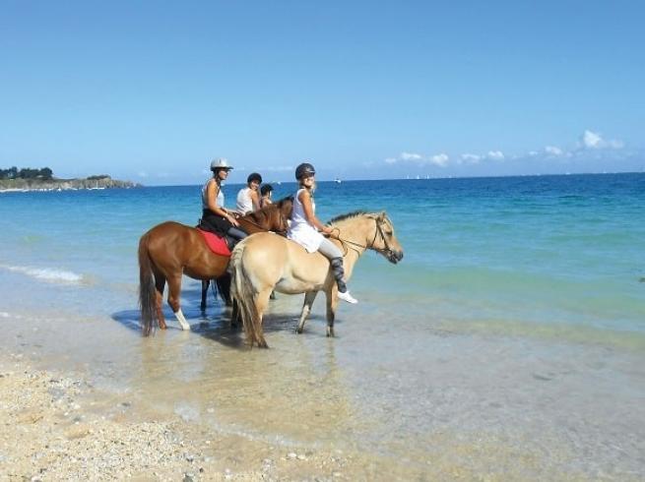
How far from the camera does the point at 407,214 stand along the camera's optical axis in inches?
1313

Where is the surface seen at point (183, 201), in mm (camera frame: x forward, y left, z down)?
(67125, 15569, -4472)

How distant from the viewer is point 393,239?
8.75 metres

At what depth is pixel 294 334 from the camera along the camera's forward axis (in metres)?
8.59

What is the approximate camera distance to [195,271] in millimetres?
8750

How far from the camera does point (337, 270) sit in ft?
26.3

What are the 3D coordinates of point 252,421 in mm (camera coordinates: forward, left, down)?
(5215, 609, 1574)

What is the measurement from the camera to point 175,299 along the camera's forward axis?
28.7ft

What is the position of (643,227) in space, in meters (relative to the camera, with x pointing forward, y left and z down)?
(20.50, -10.99, -0.46)

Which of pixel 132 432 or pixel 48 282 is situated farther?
pixel 48 282

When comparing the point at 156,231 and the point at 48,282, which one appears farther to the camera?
the point at 48,282

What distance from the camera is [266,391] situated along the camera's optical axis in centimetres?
605

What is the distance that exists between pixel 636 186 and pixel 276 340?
65.8m

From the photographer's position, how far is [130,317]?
9898 mm

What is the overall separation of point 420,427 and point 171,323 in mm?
5387

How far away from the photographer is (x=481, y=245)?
58.3ft

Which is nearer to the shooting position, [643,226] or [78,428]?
[78,428]

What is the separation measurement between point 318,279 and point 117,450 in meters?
3.94

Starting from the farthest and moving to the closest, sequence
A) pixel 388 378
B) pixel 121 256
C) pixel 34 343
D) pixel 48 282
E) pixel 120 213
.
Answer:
pixel 120 213 → pixel 121 256 → pixel 48 282 → pixel 34 343 → pixel 388 378

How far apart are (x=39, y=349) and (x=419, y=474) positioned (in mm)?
5581

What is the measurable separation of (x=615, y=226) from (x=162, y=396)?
19550mm

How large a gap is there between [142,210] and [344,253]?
4148 cm

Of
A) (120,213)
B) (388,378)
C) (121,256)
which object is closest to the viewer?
(388,378)
